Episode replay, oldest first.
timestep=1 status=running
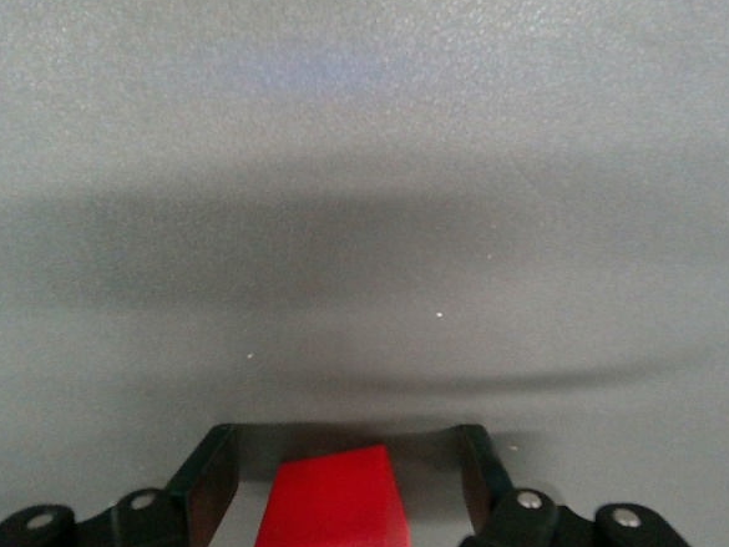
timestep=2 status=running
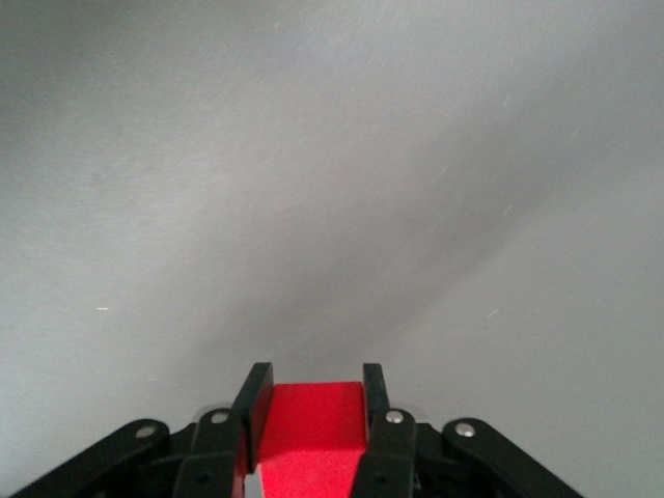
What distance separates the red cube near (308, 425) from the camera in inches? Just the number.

5

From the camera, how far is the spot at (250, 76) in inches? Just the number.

9

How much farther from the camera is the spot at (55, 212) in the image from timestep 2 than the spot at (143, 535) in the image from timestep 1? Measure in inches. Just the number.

7

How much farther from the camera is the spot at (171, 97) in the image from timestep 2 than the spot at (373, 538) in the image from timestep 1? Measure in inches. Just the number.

5

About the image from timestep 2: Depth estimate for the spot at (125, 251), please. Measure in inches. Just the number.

11

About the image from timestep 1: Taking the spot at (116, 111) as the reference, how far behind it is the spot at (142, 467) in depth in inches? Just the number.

1

